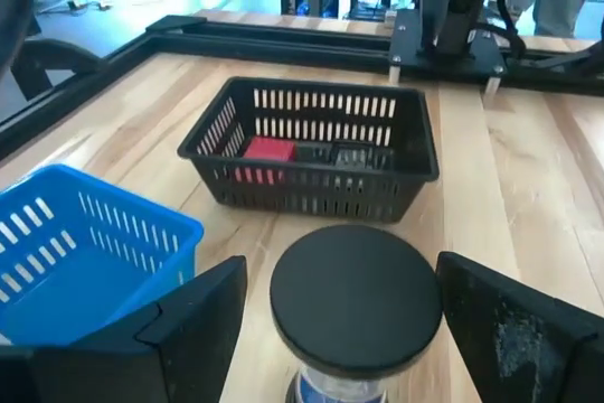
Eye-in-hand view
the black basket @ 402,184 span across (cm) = 15.5
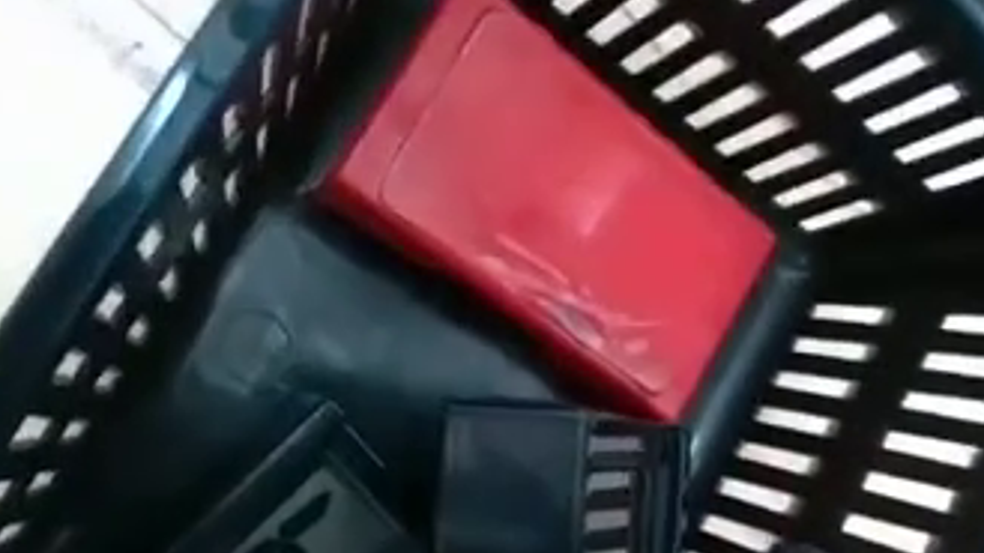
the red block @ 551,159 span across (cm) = 3.5
